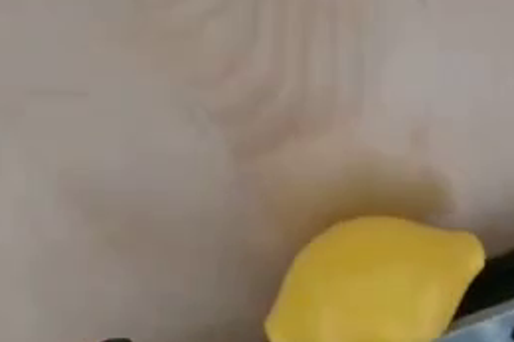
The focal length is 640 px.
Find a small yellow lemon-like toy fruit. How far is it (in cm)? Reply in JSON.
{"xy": [378, 279], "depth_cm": 18.3}
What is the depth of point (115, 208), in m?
0.192
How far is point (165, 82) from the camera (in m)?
0.168
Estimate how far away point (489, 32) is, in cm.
16.8
